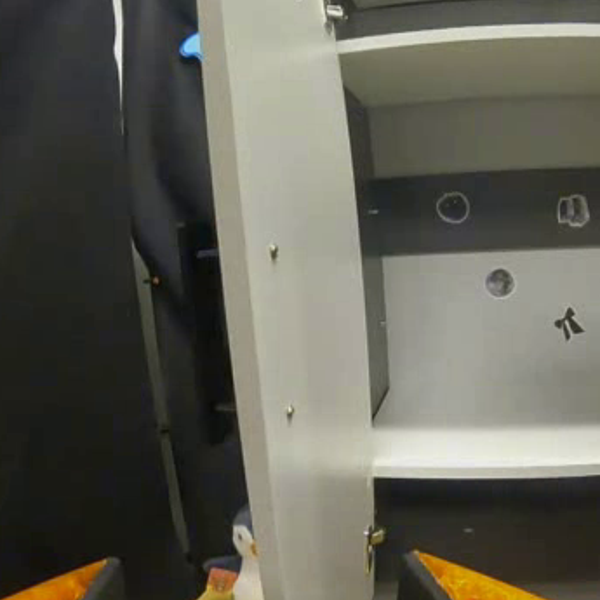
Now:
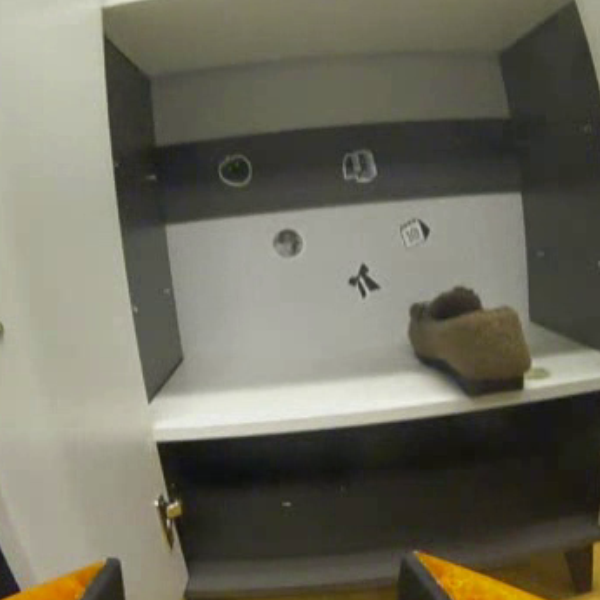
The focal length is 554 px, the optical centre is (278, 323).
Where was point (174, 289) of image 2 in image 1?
[388, 321]
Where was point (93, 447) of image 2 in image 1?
[332, 496]
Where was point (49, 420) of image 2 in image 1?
[309, 480]
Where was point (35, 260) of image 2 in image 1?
[307, 335]
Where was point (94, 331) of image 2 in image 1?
[341, 387]
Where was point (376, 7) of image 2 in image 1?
[599, 60]
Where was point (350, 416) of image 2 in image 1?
[553, 469]
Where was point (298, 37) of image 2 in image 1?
[519, 81]
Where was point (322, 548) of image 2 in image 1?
hidden
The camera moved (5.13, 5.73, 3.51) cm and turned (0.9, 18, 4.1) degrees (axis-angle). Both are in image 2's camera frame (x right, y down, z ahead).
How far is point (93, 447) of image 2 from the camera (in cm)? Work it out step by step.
Same point in image 1: (332, 496)
Lens distortion: too large to triangulate
Depth by eye ~ 34.4 cm
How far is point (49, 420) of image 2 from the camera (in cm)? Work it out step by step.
Same point in image 1: (309, 480)
Lens distortion: too large to triangulate
Depth by eye ~ 28.6 cm
